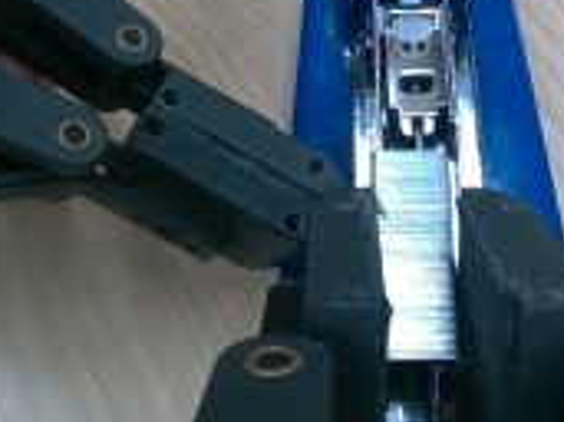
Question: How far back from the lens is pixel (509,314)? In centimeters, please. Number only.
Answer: 7.0

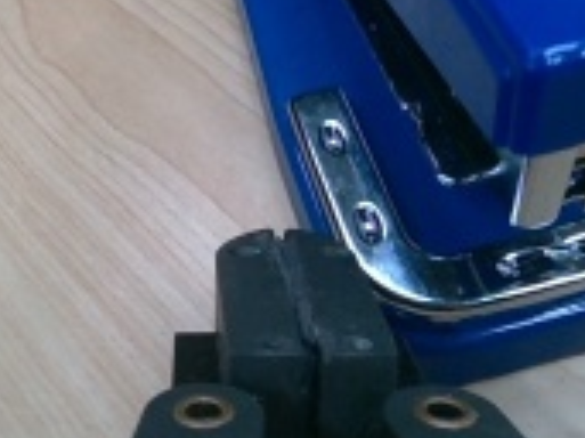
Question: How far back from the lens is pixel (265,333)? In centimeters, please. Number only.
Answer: 7.8

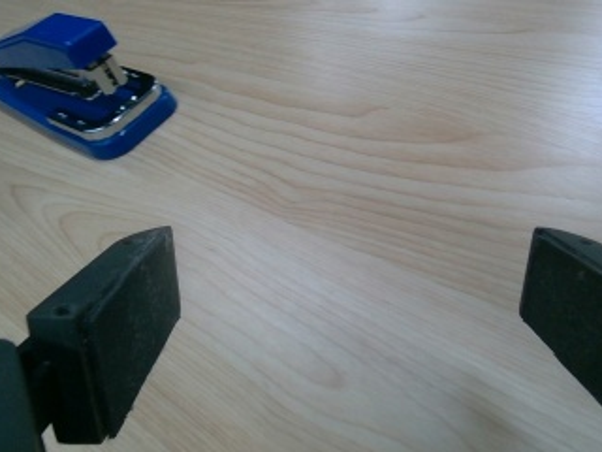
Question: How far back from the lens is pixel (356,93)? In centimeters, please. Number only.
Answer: 22.3

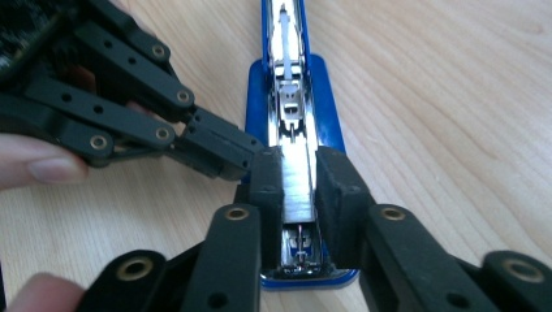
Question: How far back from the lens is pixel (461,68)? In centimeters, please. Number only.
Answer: 17.8

